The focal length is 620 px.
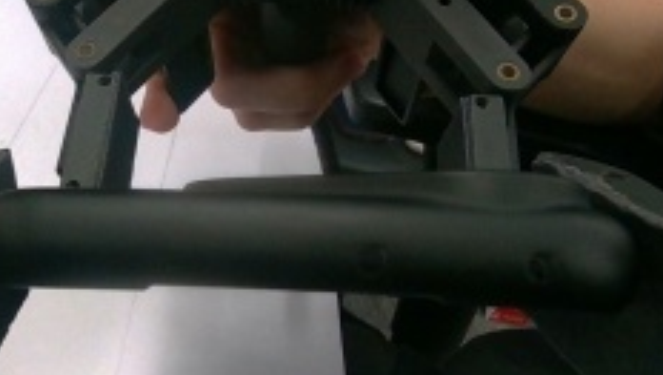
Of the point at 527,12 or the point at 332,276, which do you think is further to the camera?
the point at 527,12

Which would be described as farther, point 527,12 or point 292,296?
point 292,296

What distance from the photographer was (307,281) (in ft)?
0.271

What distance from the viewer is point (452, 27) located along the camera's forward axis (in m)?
0.156

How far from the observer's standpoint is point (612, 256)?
8.4 cm

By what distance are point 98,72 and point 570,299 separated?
11.2cm

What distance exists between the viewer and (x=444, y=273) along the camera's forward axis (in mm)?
82

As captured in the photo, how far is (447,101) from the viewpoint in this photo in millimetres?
162

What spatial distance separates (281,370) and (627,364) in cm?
22.4

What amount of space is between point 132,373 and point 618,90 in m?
0.303

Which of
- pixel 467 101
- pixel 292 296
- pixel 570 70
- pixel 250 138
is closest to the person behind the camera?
pixel 467 101

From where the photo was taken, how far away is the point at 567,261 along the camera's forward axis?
8.3cm

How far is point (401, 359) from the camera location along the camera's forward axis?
37.1cm

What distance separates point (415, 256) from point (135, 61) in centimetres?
10.0

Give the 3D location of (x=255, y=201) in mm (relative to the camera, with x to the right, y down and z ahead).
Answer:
(-10, 2, 83)

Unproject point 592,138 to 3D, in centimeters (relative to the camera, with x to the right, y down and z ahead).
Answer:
(15.5, -2.8, 40.7)

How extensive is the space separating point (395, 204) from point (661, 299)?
0.035 m

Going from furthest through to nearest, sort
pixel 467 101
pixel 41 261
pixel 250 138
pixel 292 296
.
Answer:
pixel 250 138 → pixel 292 296 → pixel 467 101 → pixel 41 261

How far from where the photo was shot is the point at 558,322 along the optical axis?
0.102 metres

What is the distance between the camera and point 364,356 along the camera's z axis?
35.3 centimetres

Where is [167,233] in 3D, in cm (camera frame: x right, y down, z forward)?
(-2.2, 0.6, 8.0)

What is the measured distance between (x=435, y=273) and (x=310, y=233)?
0.017 meters

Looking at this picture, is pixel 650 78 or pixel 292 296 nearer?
pixel 292 296
